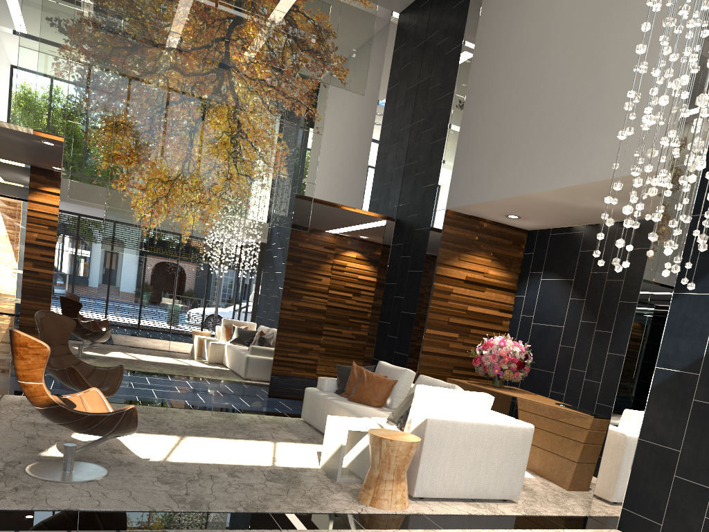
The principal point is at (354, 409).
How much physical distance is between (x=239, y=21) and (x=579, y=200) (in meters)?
4.13

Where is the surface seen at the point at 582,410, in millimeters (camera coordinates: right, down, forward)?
(2294, 9, 6003)

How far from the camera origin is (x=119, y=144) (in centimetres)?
628

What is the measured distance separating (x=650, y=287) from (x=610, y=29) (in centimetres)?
245

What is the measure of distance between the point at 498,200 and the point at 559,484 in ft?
10.2

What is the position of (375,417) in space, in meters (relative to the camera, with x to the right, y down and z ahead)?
(0.20, 0.07, 5.59)

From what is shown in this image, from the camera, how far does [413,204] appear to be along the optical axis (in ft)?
27.0

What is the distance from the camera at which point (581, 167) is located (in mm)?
5374

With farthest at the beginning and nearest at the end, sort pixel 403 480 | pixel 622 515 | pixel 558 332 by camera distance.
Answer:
pixel 558 332, pixel 622 515, pixel 403 480

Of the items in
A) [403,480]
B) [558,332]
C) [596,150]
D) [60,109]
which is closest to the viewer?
[403,480]

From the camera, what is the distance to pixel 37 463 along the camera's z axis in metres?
4.00

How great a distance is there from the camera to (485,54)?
22.7 feet

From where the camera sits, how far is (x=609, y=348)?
258 inches

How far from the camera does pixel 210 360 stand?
26.3 feet

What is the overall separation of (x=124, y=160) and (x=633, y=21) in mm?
4983

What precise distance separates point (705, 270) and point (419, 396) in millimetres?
2201

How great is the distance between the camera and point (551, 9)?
5931 mm

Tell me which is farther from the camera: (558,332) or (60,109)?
(558,332)

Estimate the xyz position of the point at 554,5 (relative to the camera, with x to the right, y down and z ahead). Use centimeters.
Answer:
(197, -399, 590)

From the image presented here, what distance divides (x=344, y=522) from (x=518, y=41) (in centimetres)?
558

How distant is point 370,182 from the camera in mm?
8395

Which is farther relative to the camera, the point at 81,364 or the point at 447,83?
the point at 447,83

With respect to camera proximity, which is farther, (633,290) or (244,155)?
(244,155)
